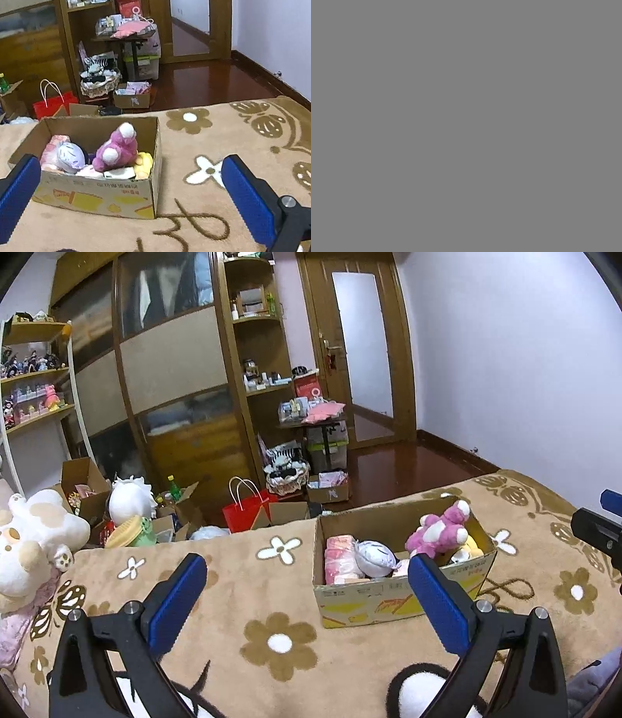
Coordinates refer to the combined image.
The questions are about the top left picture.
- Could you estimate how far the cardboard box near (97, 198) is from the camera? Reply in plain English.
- Roughly 11.9 inches.
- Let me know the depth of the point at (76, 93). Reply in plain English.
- 56.1 inches.
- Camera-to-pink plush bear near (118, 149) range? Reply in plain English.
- It's 11.2 inches away.
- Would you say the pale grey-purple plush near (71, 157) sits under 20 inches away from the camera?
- Yes
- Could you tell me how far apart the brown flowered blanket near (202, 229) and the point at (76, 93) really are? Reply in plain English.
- Roughly 52.7 inches.
